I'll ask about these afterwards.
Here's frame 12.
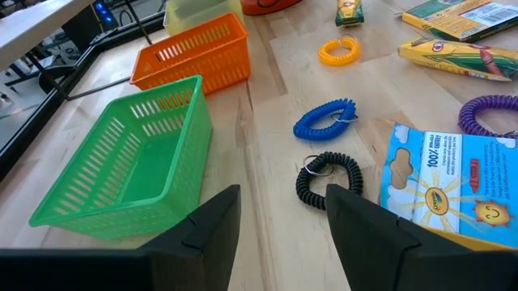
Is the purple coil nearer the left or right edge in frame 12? right
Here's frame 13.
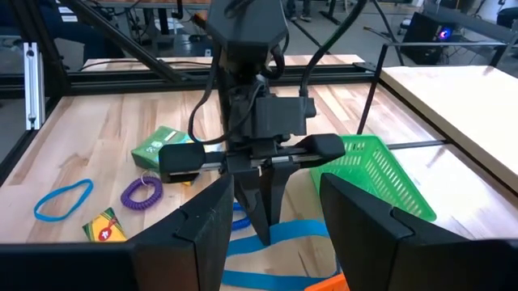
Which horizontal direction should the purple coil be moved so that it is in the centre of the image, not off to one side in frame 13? right
